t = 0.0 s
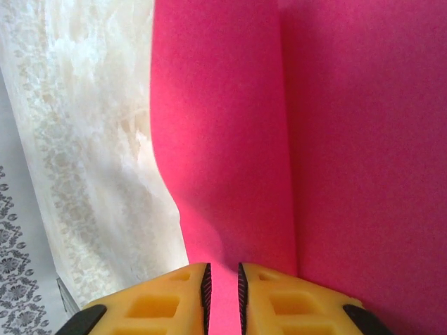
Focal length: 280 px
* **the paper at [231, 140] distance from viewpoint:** 0.09 metres
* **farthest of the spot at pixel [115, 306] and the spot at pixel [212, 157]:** the spot at pixel [212, 157]
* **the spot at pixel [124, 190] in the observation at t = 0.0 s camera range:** 0.17 metres
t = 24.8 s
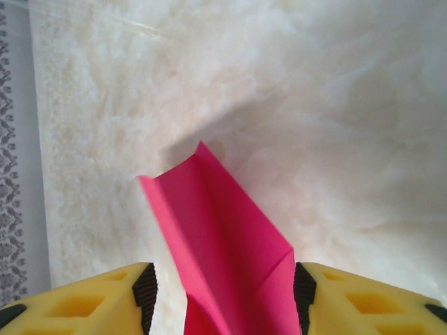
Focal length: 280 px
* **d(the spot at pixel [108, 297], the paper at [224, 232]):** 0.11 metres
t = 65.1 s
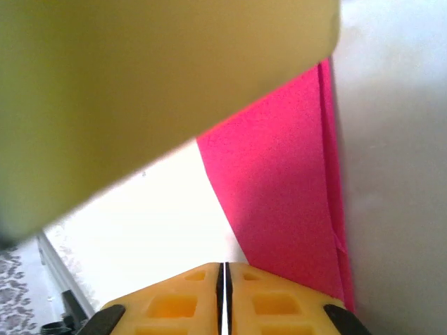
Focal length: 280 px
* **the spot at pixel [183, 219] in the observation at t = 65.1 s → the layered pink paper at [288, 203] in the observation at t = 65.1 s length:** 0.06 metres
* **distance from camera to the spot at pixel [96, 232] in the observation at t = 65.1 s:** 0.22 metres
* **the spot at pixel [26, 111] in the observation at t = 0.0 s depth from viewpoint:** 0.36 metres
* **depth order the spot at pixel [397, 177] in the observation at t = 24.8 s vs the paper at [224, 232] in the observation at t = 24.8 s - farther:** the paper at [224, 232] in the observation at t = 24.8 s
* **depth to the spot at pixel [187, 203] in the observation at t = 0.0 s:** 0.11 metres
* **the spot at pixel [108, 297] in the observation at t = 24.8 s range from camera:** 0.07 metres
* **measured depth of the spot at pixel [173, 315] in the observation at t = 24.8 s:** 0.23 metres
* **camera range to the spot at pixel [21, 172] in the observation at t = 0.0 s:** 0.52 metres
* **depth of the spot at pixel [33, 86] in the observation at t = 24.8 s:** 0.60 metres
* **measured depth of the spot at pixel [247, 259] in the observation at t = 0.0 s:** 0.09 metres
